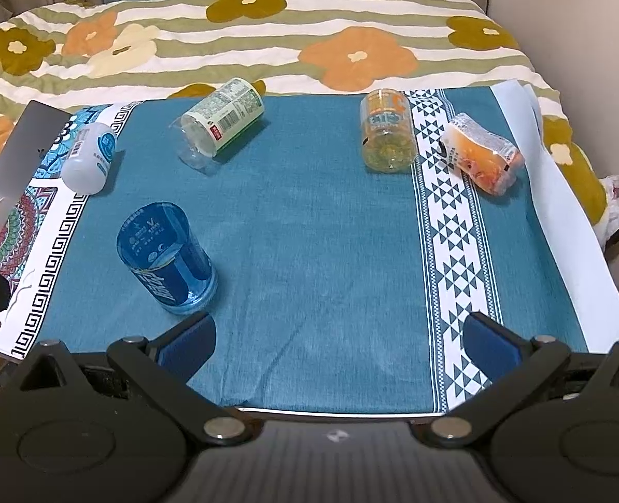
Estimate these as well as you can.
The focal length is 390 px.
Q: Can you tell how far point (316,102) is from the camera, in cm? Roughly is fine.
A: 48 centimetres or so.
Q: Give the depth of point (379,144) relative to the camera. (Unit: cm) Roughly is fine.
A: Estimated at 38 centimetres.
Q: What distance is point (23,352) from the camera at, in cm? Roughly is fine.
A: I'd say 31 centimetres.
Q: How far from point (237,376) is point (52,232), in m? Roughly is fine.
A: Roughly 0.30 metres in a straight line.
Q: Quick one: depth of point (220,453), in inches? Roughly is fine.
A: Approximately 2 inches.
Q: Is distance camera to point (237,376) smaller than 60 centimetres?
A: yes
